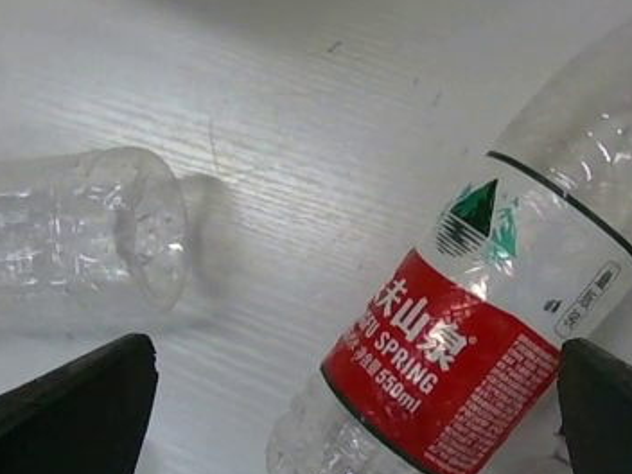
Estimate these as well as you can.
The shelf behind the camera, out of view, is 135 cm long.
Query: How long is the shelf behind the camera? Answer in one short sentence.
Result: The shelf behind the camera is 135 cm long.
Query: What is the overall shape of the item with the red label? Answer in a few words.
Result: Long and roughly cylindrical
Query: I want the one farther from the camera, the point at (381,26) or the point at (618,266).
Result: point at (381,26)
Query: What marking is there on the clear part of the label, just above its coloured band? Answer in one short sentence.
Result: There is a green mountain-like picture with dark lines beneath it.
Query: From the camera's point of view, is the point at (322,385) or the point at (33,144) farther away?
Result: point at (33,144)
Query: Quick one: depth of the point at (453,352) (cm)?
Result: 19.9
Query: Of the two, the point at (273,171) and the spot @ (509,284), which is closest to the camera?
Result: spot @ (509,284)
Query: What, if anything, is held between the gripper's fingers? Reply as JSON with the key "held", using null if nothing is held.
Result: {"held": null}
